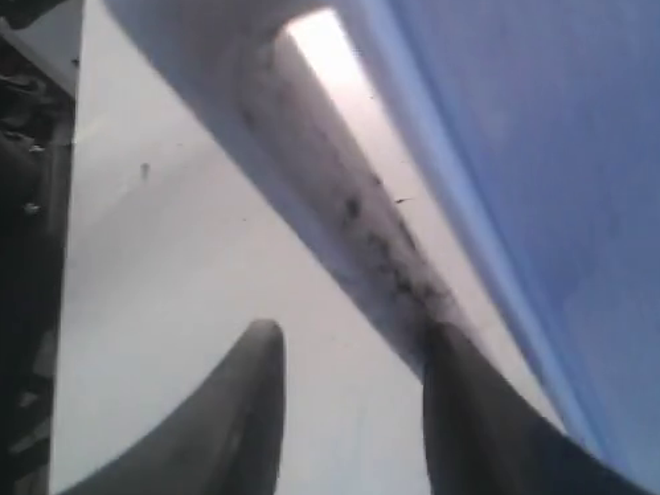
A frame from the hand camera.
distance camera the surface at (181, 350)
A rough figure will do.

~35 cm

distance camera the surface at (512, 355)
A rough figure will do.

~26 cm

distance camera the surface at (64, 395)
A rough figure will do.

~37 cm

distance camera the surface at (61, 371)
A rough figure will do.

~38 cm

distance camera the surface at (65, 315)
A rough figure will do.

~41 cm

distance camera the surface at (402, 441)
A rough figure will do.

~26 cm

